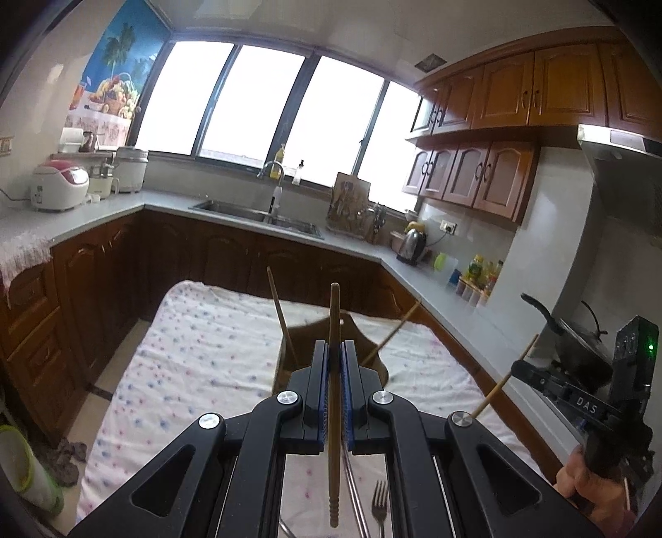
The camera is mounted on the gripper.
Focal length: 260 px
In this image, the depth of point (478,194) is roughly 111 cm.
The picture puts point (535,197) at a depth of 81 cm.
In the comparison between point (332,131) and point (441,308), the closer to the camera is point (441,308).
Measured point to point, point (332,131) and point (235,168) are 81 cm apart.
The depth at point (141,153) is 111 cm.
